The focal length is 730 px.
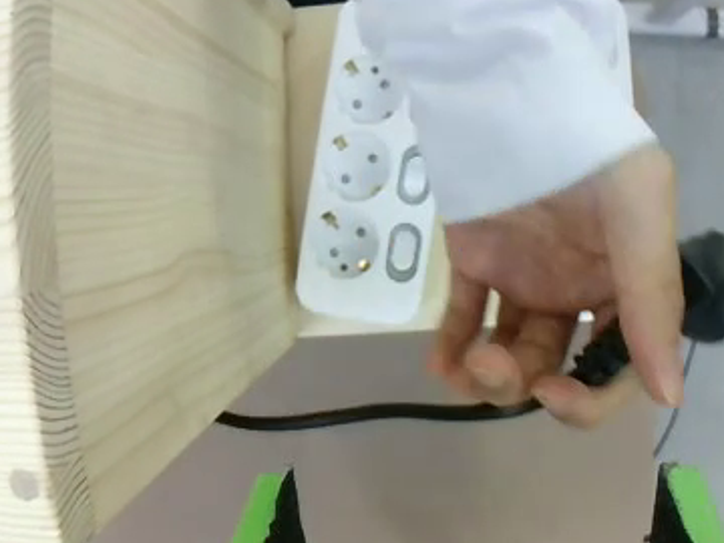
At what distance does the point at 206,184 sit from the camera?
0.278m

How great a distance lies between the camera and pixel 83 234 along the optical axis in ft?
0.583

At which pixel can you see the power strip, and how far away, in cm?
(369, 182), 38.6 cm

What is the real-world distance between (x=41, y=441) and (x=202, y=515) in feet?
1.289

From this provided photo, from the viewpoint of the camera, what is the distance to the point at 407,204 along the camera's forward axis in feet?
1.263

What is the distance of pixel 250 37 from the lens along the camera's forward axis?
1.118 feet

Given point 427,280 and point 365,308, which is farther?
point 427,280

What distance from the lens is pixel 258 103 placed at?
1.183ft

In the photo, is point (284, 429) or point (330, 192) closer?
point (330, 192)

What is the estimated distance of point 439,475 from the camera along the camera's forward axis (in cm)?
49.0

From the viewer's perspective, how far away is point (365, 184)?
386 millimetres

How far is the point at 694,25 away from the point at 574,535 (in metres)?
1.144

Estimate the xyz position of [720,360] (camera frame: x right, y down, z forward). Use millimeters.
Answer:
(717, 179, 1336)

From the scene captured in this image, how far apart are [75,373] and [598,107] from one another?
0.181 m

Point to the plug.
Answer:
(716,286)

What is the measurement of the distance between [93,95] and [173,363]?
0.092 m

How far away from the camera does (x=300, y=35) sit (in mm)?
426

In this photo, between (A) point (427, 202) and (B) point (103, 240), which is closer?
(B) point (103, 240)

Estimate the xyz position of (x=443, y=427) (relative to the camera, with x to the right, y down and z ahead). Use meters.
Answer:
(0.054, 0.106, 0.487)

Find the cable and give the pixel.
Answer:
[381,415]
